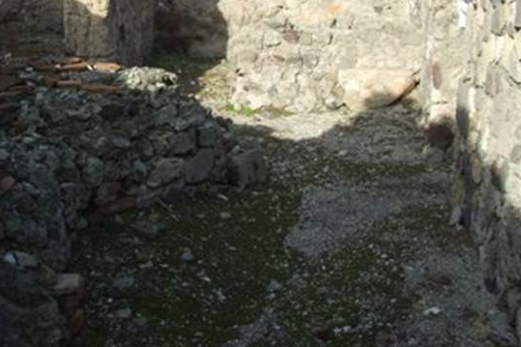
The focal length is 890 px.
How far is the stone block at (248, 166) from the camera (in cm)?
629.3
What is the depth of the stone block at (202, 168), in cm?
600.0
